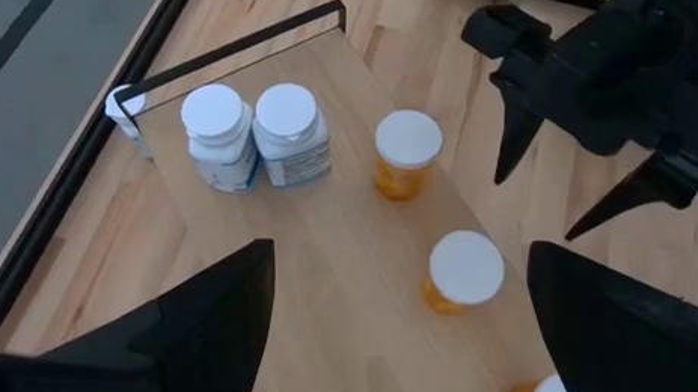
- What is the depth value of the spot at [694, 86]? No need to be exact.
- 21 cm or so.
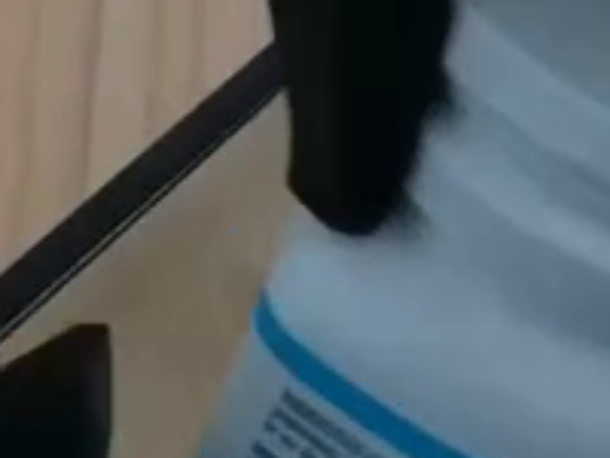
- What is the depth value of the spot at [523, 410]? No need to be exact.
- 7 cm or so.
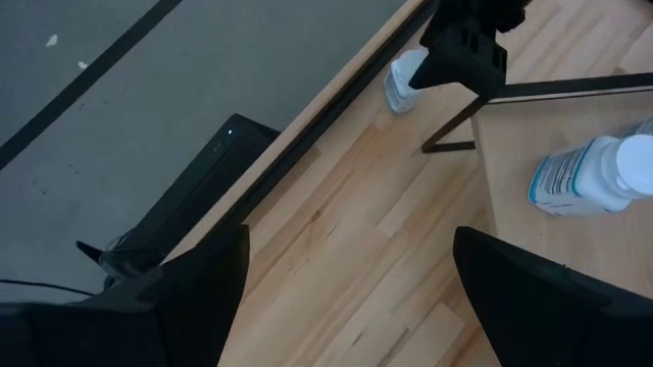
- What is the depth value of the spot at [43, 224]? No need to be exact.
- 123 cm or so.
